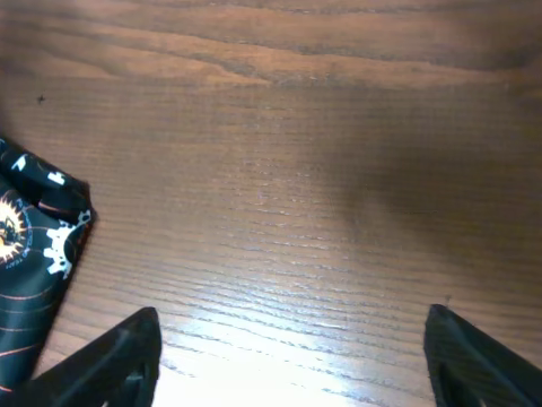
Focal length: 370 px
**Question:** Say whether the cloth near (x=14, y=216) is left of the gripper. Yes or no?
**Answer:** yes

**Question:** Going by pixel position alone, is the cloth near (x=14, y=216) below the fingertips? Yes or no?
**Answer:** No.

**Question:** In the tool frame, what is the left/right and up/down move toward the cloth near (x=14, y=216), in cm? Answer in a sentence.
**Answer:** To center the cloth near (x=14, y=216) on the tool axis, the gripper moves 17.1 cm left and 3.0 cm down.

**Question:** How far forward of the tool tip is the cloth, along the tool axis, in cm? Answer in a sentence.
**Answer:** Depth-wise, along the approach, the cloth lies in front of the fingers by 12.7 cm.

